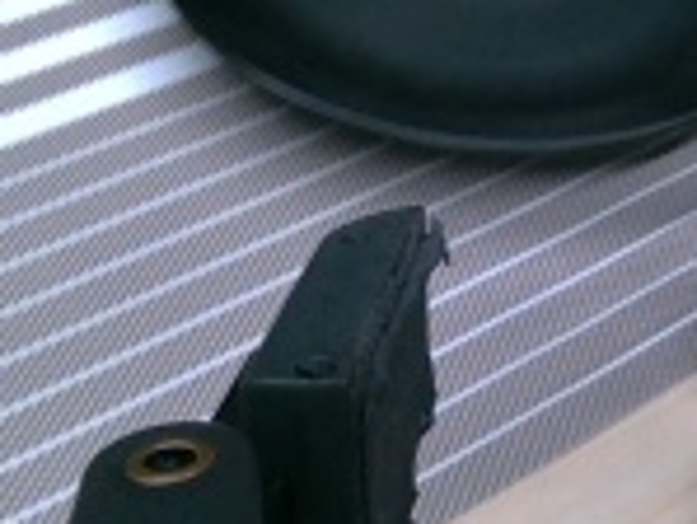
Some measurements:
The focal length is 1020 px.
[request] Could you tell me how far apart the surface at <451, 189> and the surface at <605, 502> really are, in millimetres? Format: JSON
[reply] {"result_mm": 96}
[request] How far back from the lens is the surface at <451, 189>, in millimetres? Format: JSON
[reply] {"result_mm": 280}
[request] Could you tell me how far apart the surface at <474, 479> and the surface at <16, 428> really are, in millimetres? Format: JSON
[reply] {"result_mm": 105}
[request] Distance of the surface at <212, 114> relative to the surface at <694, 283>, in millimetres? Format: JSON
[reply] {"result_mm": 142}
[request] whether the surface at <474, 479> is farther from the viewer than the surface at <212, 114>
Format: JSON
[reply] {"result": false}
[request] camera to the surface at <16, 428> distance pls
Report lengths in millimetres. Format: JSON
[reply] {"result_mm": 250}
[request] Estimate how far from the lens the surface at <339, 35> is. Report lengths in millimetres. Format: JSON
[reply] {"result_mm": 302}
